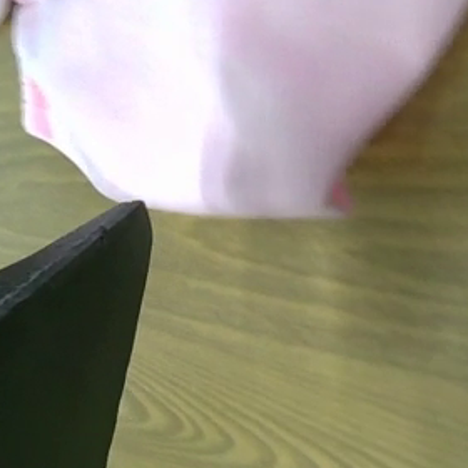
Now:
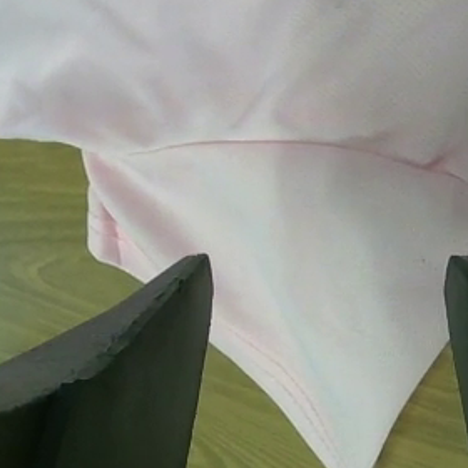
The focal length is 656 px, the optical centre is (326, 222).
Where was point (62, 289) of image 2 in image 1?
out of view
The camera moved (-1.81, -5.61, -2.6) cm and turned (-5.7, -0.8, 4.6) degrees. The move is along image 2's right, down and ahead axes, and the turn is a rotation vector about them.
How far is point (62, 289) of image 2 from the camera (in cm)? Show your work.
Match in image 1: out of view, so can't triangulate
Depth by eye ≈ 35.9 cm
